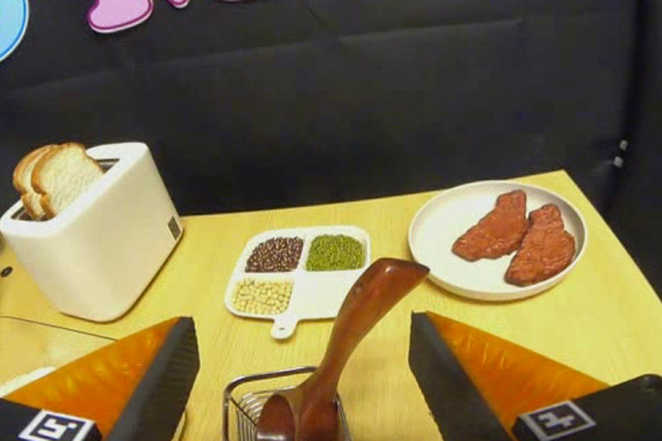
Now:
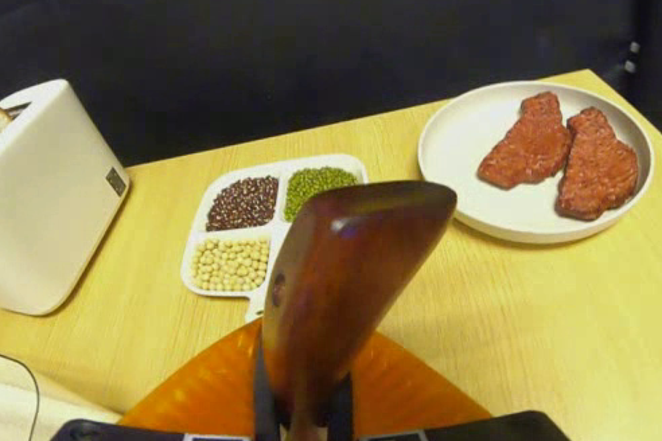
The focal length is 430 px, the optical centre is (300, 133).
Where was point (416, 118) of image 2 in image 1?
[413, 204]
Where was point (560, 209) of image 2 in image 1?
[507, 277]
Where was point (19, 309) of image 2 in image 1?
[84, 316]
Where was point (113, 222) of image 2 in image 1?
[168, 258]
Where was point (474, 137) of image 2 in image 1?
[455, 222]
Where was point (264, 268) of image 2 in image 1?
[287, 300]
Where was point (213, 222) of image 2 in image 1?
[250, 266]
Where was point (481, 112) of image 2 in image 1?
[464, 202]
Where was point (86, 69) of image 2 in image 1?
[154, 134]
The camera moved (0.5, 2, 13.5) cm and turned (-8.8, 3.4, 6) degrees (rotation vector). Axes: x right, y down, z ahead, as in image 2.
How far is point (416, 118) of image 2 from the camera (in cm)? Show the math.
Match in image 1: (413, 204)
Lens distortion: too large to triangulate
Depth by eye ≈ 45.2 cm
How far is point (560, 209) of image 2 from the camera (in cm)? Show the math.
Match in image 1: (507, 277)
Lens distortion: too large to triangulate
Depth by eye ≈ 27.4 cm
